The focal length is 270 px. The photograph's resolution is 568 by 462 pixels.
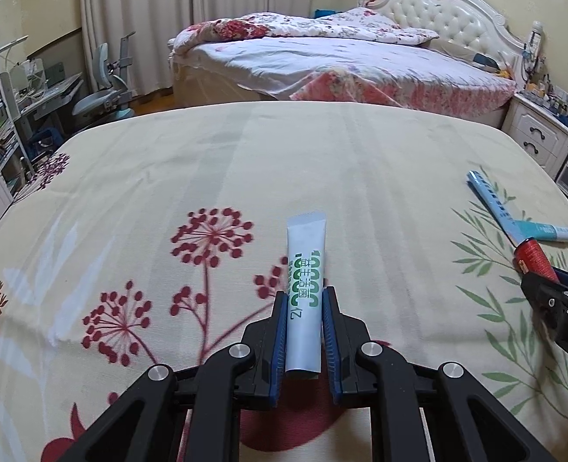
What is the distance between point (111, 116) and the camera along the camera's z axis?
5.466 ft

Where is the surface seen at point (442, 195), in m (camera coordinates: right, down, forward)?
(0.137, -0.031, 0.201)

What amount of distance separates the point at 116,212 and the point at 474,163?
367 mm

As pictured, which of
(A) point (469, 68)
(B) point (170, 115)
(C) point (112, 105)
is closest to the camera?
(B) point (170, 115)

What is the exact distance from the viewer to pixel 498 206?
0.18 meters

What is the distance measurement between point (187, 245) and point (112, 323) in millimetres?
71

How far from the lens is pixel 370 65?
0.58 meters

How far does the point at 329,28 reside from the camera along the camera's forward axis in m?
1.11

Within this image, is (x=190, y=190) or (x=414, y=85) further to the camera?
(x=414, y=85)

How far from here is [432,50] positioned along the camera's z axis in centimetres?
138.4

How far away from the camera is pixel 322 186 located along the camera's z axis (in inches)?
8.15

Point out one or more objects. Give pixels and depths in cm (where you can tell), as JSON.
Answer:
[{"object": "floral quilt", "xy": [344, 62]}, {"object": "white nightstand", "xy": [540, 136]}, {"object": "red bottle", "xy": [533, 255], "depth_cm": 12.8}, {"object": "cream flowered bedspread", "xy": [257, 158], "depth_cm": 23.7}, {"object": "desk chair", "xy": [105, 93], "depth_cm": 148.6}]

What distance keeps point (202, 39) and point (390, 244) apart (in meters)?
1.33

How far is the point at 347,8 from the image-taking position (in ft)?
7.15

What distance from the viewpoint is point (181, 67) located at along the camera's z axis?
1.45 meters

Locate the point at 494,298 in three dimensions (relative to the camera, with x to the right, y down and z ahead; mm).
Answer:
(136, 44, 130)

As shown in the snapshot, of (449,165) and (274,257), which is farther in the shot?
(449,165)

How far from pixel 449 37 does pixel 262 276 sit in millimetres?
2472
